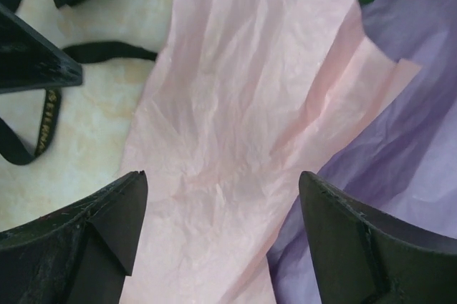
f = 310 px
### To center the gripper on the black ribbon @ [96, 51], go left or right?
left

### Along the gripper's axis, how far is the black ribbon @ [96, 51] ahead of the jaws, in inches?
8.5in from the fingertips.

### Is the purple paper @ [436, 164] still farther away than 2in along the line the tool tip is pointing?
No.

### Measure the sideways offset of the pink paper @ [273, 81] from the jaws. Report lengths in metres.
Probably 0.043m right.

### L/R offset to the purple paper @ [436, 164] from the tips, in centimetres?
13.9cm right or so.

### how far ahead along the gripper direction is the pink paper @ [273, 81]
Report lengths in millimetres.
That'd be 125mm.

